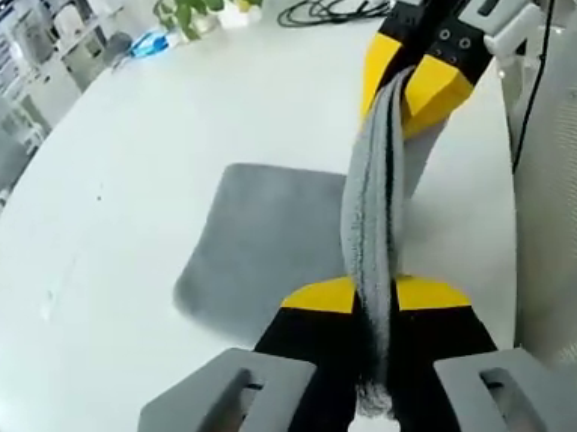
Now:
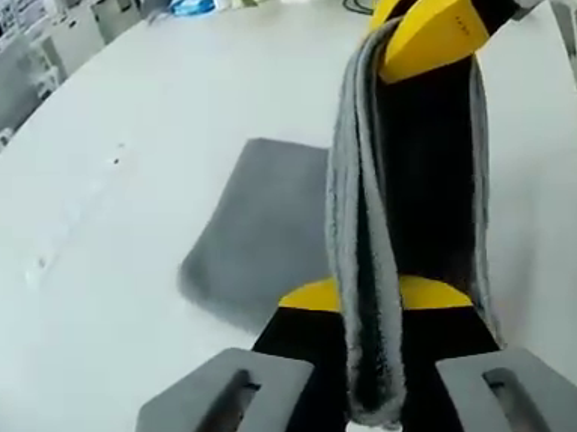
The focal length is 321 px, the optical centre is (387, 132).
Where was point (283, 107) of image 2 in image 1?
[225, 128]
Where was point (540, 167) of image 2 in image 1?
[448, 144]
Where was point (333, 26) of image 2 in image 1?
[274, 45]
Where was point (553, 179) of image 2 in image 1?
[462, 153]
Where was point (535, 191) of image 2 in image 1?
[442, 167]
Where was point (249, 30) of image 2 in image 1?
[202, 62]
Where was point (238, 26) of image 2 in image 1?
[192, 59]
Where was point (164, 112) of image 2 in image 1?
[133, 149]
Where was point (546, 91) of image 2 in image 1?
hidden
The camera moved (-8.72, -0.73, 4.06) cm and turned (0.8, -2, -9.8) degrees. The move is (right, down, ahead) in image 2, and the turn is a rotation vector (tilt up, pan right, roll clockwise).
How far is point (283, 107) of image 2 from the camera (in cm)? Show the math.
Same point in image 1: (225, 128)
Lens distortion: too large to triangulate
Depth by eye ~ 40.0 cm
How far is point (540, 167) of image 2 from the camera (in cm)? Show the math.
Same point in image 1: (448, 144)
Lens distortion: too large to triangulate
Depth by eye ~ 31.8 cm
